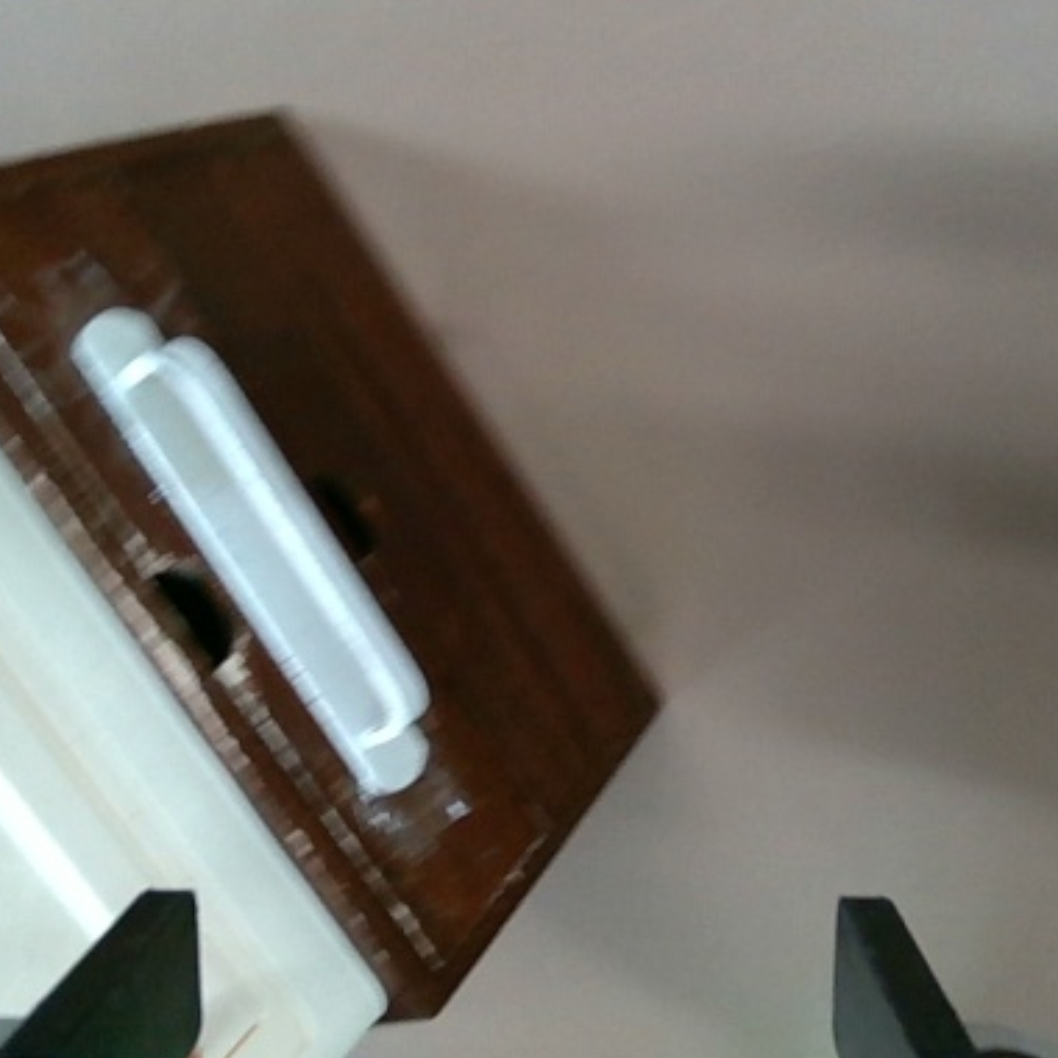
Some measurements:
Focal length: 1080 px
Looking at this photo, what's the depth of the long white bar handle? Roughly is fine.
390 millimetres.

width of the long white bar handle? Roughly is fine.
43 millimetres.

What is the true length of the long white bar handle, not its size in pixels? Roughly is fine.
213 millimetres.

